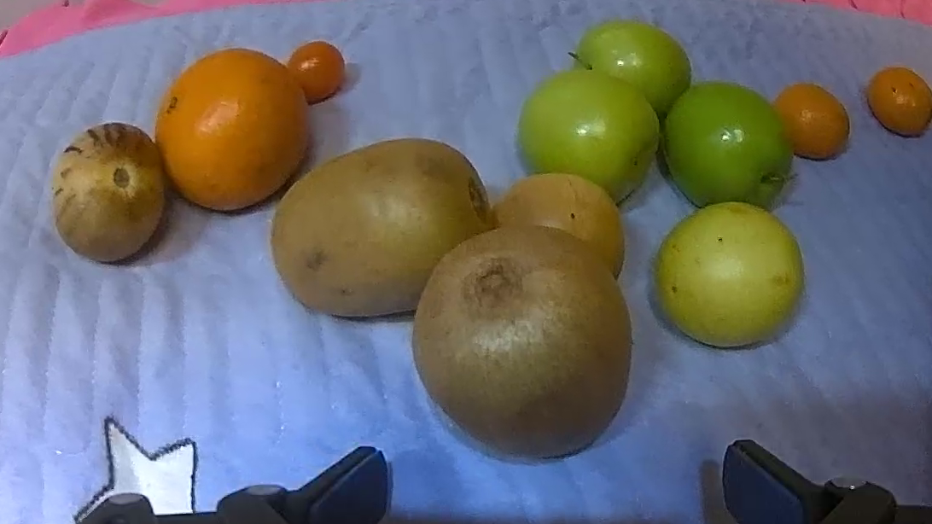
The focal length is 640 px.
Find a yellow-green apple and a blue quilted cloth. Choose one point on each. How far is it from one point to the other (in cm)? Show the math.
Yellow-green apple: at (729, 273), depth ≈ 18.8 cm
Blue quilted cloth: at (40, 352), depth ≈ 14.7 cm
Gap in the image plane ≈ 21.1 cm
Depth gap = 18.8 - 14.7 = 4.1 cm
Straight-line distance = sqrt(gap in the image plane^2 + depth gap^2) = sqrt(21.1^2 + 4.1^2) = 21.5 cm
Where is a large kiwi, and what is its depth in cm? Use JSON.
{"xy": [522, 341], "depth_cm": 13.8}
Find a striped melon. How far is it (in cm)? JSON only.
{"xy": [108, 192], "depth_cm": 16.1}
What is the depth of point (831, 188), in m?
0.266
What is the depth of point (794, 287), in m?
0.193
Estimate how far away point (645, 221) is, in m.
0.234
